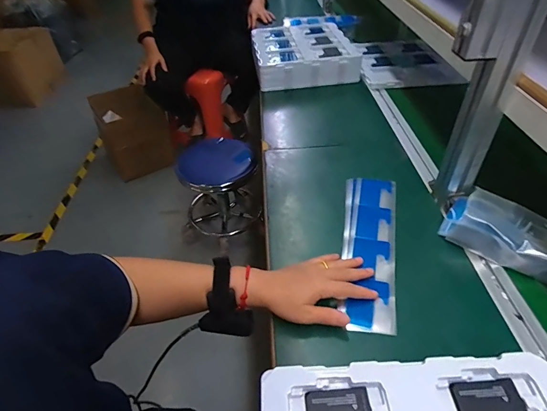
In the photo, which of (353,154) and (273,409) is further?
(353,154)

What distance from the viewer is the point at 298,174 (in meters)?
0.704

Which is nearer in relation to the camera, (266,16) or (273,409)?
(273,409)

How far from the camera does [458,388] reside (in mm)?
327

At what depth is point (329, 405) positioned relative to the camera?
1.062 feet

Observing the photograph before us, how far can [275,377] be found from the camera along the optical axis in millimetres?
339

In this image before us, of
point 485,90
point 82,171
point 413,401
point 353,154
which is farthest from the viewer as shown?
point 82,171

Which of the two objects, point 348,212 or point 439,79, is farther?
point 439,79

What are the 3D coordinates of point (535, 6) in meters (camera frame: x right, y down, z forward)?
(0.292, -0.221, 0.386)

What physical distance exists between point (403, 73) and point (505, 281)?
66.8 cm

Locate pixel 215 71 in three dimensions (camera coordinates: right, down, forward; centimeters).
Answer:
(-27.5, -63.8, 165.5)

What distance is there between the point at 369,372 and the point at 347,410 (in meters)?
0.041

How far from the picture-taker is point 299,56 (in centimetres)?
93.2

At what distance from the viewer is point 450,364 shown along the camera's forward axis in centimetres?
33.9

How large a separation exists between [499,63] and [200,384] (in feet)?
2.067

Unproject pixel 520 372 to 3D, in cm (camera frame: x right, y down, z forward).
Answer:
(23.5, 15.8, 32.9)

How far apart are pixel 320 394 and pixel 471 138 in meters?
0.406

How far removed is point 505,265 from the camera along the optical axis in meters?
0.491

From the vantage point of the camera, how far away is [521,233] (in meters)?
0.485

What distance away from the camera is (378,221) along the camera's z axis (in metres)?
0.567

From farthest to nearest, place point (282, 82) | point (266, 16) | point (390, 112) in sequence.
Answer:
point (266, 16) → point (282, 82) → point (390, 112)

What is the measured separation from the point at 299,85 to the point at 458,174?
540 mm

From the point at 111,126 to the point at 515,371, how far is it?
175.7 centimetres
